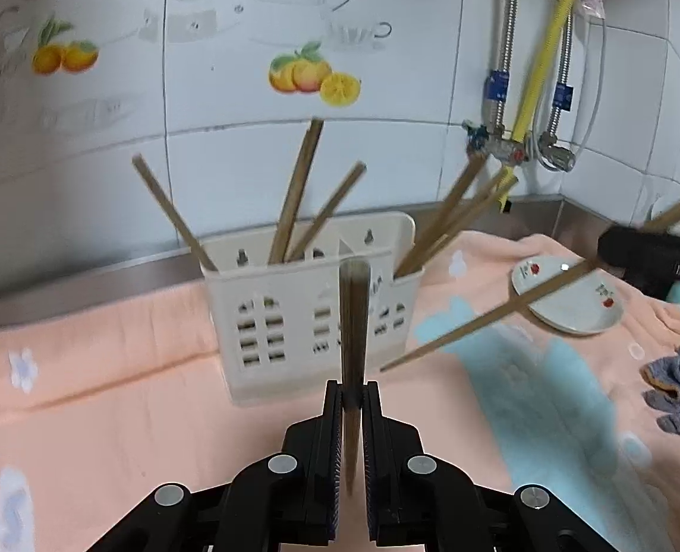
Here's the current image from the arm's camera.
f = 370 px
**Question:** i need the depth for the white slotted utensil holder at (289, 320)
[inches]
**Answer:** 11.3 inches

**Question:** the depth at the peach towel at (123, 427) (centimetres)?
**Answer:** 27.5 centimetres

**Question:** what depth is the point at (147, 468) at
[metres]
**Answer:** 0.245 metres

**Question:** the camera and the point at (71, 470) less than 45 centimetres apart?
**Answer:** Yes

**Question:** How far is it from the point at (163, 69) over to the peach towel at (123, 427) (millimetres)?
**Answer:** 324 millimetres

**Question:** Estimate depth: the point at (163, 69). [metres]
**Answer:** 0.259 metres

